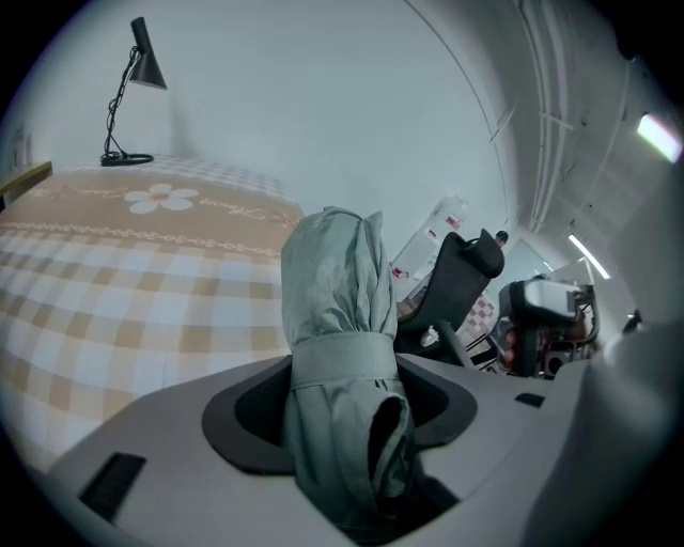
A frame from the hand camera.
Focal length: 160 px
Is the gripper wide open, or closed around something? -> Closed around something
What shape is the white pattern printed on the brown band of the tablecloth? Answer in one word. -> Flower
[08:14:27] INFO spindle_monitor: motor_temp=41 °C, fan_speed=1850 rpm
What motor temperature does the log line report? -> 41 °C
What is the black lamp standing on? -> The checked tablecloth
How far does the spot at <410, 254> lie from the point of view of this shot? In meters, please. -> ~1.586 m
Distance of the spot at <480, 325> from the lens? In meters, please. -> ~1.321 m
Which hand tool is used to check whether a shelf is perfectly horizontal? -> A spirit level
